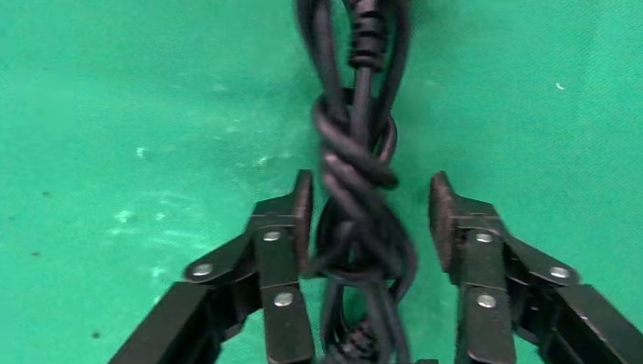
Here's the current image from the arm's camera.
Work out which of the point at 350,159 and the point at 282,9 is closer to the camera.
=> point at 350,159
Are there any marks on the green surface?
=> Yes, it has pale smudges and a few small dark specks, mostly on the left side.
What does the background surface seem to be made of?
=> It looks like a woven fabric.
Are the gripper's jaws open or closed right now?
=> They are open.
